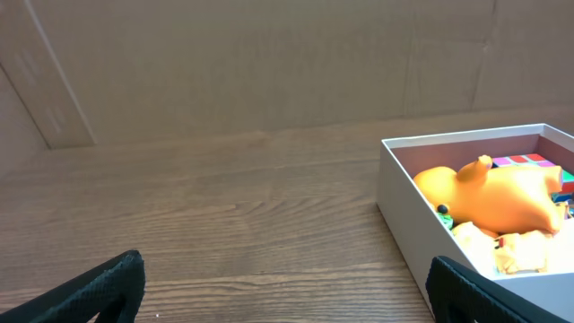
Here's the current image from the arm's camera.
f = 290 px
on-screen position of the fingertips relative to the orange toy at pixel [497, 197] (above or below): below
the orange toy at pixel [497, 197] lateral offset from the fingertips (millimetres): 192 right
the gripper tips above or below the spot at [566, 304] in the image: above
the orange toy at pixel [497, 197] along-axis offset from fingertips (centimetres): 15.3
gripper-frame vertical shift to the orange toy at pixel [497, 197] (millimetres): 73 down
